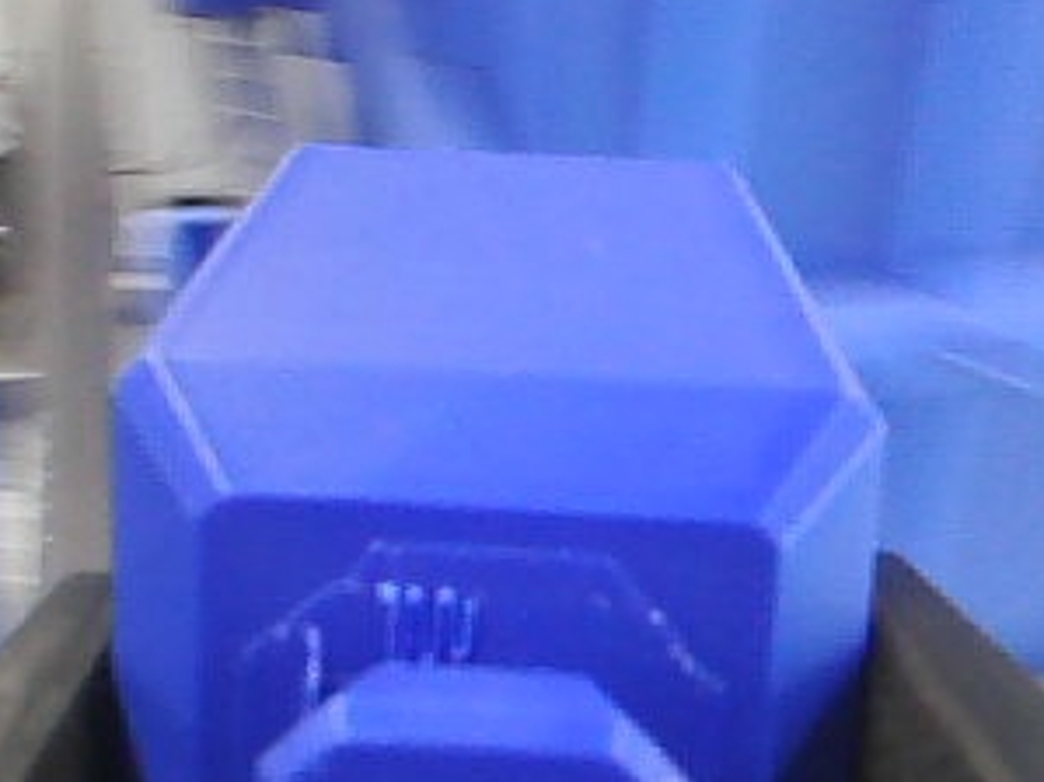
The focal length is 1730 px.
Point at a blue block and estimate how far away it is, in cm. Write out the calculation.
Pixel: (490, 493)
Endpoints: (116, 647), (867, 647)
Size in pixels = 867 − 116 = 751 px
Actual size ≈ 4.4 cm
Distance from the camera = focal length × actual size / size in pixels = 1730 × 4.4 / 751 = 10.1 cm
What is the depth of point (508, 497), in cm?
9.2
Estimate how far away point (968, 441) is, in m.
0.435
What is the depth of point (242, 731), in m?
0.096
